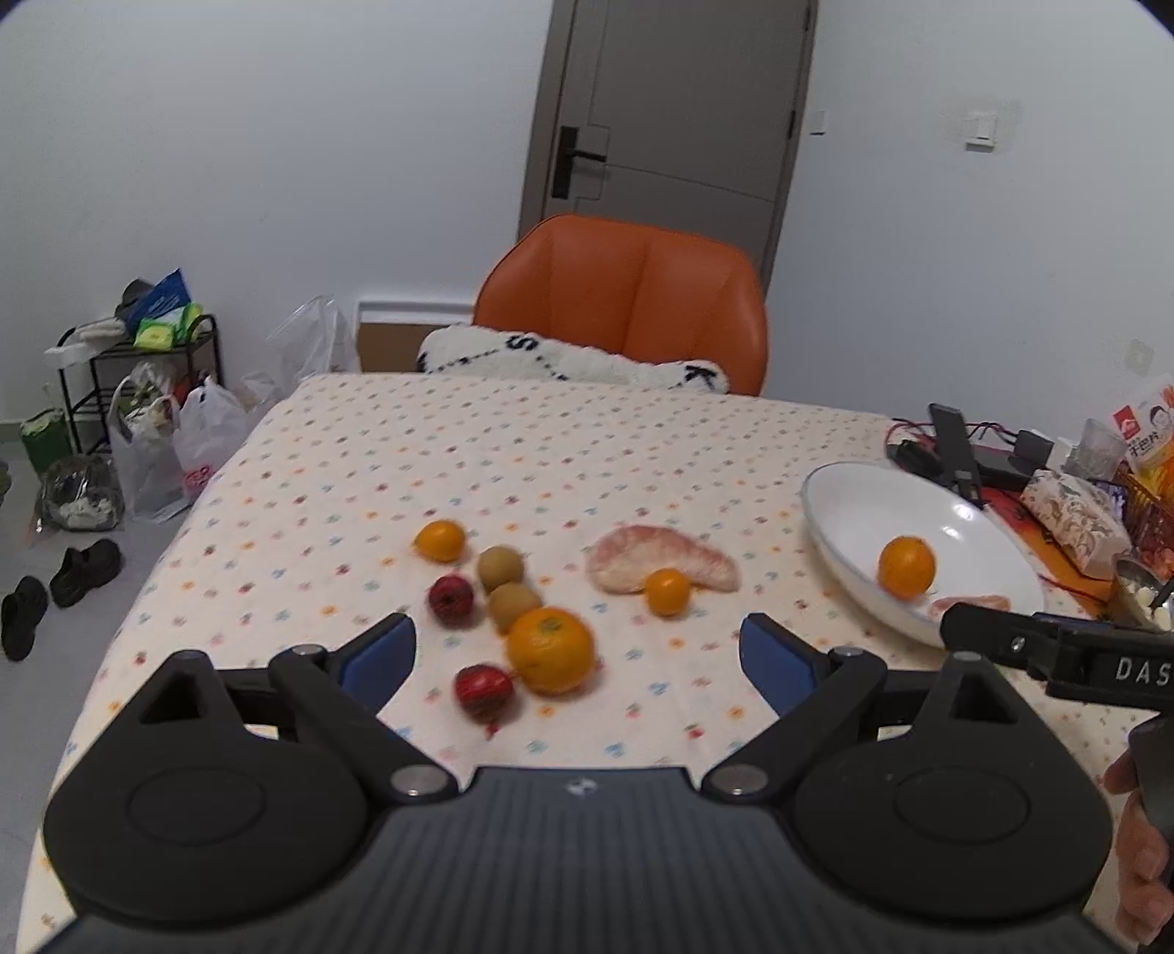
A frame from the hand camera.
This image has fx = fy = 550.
Query: With respect to the small orange fruit at column 666, row 588, is the speckled red fruit at column 483, row 690 on the right or the left as seen in the photo?
Result: left
Query: In terms of width, is the small orange fruit at column 666, row 588 smaller than 0.05 metres?
Result: yes
